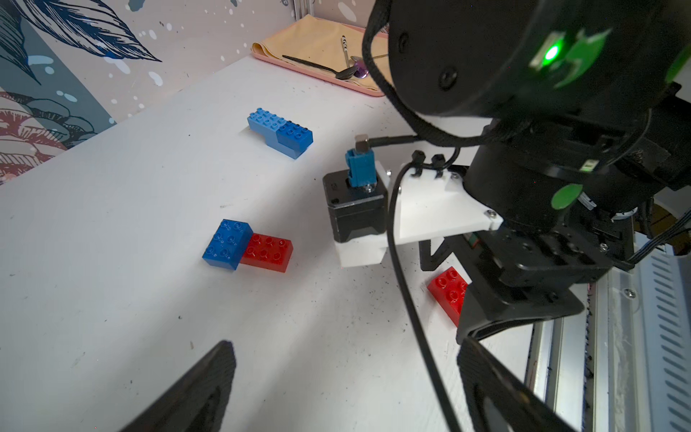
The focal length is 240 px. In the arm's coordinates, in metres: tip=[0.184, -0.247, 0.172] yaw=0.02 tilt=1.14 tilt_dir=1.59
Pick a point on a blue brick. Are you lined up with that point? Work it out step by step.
Blue brick: pixel (226, 242)
Going straight down, the gripper lands at: (344, 387)
Offset right in the image ≈ -0.131 m
Offset up in the image ≈ 0.124 m
Image right, in the arm's axes = (cos(yaw), sin(yaw)) = (cos(0.02), sin(0.02)) = (1.000, 0.020)
Image up, in the arm's axes = (-sin(yaw), cos(yaw)) = (-0.020, 1.000)
Move = offset right × image right + offset up × image up = -0.131 × (1.000, 0.020) + 0.124 × (-0.020, 1.000) = (-0.133, 0.121) m
Target = tip + move = (0.184, -0.247) + (-0.133, 0.121) = (0.051, -0.126) m
Distance to move = √((-0.133)² + 0.121²) = 0.180 m
Lined up (within 0.02 m)? 0.180 ≥ 0.02, so no
